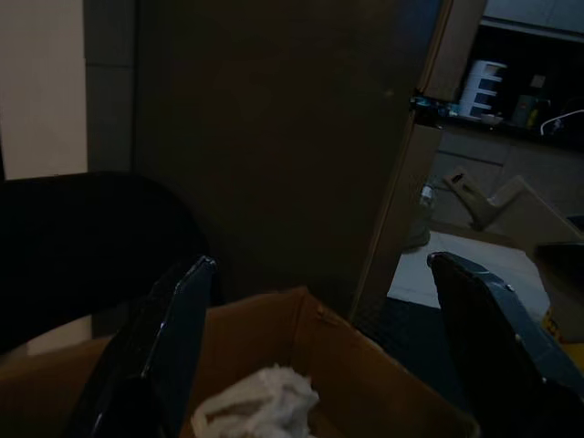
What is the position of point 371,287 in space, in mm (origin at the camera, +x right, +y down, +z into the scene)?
(143, 136, 713)

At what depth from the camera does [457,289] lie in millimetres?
91

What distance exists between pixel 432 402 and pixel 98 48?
2.186 feet

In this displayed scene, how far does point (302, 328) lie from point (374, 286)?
177 millimetres

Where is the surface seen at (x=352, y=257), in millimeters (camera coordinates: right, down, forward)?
(104, 77, 698)

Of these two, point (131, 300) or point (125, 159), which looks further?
point (125, 159)

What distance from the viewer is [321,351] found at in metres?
0.594

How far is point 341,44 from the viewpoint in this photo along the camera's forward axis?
23.06 inches

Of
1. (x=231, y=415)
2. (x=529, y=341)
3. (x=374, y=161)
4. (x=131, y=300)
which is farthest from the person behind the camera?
(x=374, y=161)

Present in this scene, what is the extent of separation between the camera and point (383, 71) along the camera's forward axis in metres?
0.590

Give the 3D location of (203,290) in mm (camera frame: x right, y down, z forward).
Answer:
(-25, 19, 98)

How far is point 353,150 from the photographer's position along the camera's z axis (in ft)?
2.076

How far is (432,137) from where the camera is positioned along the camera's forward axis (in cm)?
61.1

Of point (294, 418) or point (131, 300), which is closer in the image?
point (294, 418)

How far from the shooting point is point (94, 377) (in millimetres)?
66

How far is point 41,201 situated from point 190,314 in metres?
0.432

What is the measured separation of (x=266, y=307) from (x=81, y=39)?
462 mm

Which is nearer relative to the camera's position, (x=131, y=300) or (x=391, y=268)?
(x=131, y=300)

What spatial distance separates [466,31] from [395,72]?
117 mm

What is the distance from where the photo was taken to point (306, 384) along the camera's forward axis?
0.425 metres

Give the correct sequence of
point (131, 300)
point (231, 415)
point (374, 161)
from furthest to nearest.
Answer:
point (374, 161), point (131, 300), point (231, 415)

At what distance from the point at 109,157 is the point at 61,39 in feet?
0.592

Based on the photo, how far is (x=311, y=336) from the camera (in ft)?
1.985
